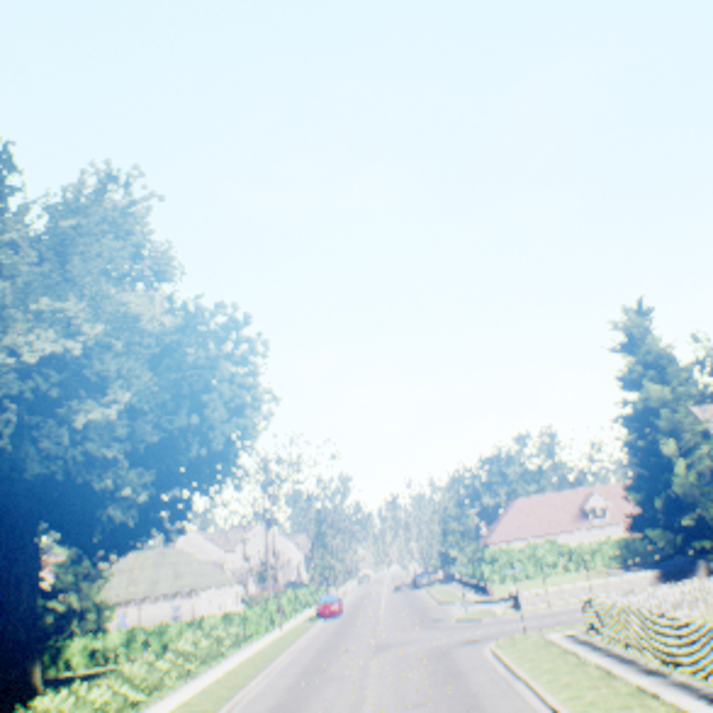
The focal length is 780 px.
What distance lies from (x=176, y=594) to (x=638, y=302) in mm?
52484

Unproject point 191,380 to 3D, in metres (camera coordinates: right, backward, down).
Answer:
(-6.38, -30.88, 0.66)

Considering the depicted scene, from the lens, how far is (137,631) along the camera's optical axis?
172 feet

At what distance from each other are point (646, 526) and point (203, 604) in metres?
47.1

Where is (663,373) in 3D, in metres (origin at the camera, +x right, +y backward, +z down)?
(18.74, -47.77, 0.66)

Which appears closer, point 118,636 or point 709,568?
point 709,568

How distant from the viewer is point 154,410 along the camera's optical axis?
3096cm

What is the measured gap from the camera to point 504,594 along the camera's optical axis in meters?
58.3

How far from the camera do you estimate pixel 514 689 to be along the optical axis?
21902 millimetres

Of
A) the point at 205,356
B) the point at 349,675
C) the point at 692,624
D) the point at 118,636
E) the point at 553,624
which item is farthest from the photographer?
the point at 118,636

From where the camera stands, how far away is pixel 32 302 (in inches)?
1038

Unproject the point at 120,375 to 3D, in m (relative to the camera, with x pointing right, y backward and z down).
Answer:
(-8.42, -28.56, 0.43)

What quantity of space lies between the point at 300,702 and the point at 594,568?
180ft

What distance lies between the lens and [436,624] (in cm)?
4398

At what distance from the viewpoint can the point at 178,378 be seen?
102 ft

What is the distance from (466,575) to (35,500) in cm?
5554

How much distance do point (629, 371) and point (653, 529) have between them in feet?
29.9

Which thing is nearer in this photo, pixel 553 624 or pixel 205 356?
pixel 205 356

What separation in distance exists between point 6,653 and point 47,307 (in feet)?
46.9

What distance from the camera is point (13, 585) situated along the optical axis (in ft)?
107

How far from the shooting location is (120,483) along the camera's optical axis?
2874 cm

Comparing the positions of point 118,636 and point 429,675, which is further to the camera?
point 118,636

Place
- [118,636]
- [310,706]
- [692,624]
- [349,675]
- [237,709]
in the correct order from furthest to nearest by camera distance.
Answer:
[118,636]
[349,675]
[237,709]
[310,706]
[692,624]
